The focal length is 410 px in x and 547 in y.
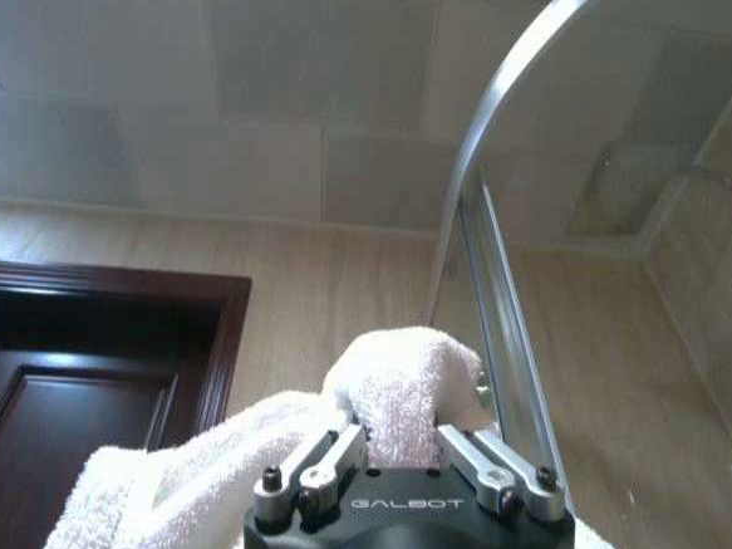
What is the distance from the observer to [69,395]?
1.197 metres

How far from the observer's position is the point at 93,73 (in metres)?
1.257

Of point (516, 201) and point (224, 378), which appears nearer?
point (224, 378)

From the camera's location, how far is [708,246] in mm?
1161

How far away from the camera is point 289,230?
1.521m

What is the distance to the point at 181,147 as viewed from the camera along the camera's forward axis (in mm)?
1382

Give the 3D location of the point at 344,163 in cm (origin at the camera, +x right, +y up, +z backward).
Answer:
(-6.8, 27.8, -137.1)

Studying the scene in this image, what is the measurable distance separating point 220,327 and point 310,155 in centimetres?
50.8

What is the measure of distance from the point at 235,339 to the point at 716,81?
1.473 meters

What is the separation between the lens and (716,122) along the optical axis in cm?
116.2

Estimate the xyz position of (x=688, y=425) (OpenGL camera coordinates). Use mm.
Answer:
(871, -305, -1065)

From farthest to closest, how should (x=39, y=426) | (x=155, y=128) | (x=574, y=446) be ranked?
(x=155, y=128) → (x=39, y=426) → (x=574, y=446)

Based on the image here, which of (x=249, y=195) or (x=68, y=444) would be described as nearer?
(x=68, y=444)

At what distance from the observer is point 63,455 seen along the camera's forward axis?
1098 millimetres

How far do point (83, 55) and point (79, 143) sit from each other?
0.259 m

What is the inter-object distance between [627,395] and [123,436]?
1395mm

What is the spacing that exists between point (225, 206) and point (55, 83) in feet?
1.835

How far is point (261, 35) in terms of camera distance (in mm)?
1171

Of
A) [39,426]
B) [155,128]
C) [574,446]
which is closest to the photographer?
[574,446]

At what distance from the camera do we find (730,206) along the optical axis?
1.107m

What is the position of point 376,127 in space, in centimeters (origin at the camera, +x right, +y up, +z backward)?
(3.4, 34.7, -128.9)

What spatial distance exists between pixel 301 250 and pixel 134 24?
2.293 feet

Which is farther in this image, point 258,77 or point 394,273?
point 394,273
